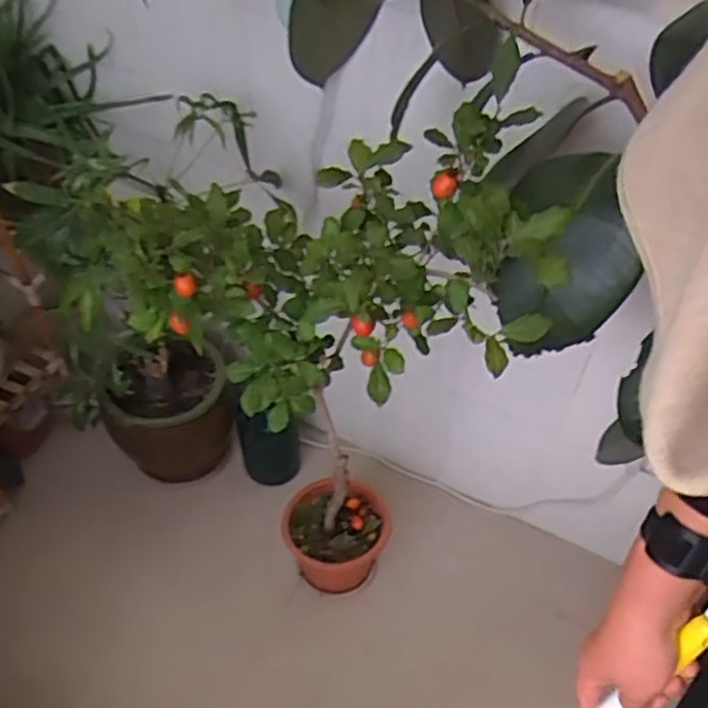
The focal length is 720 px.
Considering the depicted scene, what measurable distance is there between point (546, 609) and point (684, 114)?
4.665ft

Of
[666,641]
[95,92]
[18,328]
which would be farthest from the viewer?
[18,328]

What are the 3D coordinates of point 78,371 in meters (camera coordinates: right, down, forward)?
(-0.542, 0.051, 1.437)

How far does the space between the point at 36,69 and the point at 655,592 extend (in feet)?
3.955

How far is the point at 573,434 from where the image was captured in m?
1.246

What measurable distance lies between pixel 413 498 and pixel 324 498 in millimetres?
299

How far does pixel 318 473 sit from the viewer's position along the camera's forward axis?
1554 millimetres

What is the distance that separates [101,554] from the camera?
4.799 ft

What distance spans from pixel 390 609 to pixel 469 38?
113.3cm

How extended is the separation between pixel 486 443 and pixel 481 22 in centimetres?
75.7

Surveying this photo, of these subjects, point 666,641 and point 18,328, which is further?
point 18,328

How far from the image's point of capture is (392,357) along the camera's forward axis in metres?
0.791

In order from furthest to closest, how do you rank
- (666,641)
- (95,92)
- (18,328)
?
(18,328) → (95,92) → (666,641)

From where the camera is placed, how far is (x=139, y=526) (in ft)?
4.901

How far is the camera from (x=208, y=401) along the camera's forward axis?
55.95 inches

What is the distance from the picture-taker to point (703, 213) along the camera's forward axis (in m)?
0.366

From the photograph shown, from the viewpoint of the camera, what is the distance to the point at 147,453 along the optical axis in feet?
4.685

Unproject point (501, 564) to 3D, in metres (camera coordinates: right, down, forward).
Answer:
(0.336, 0.490, 1.570)

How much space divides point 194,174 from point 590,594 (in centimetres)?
120.4

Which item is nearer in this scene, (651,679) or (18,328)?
(651,679)

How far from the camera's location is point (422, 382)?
57.67 inches

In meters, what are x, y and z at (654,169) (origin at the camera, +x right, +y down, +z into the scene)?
(0.151, -0.086, 0.386)
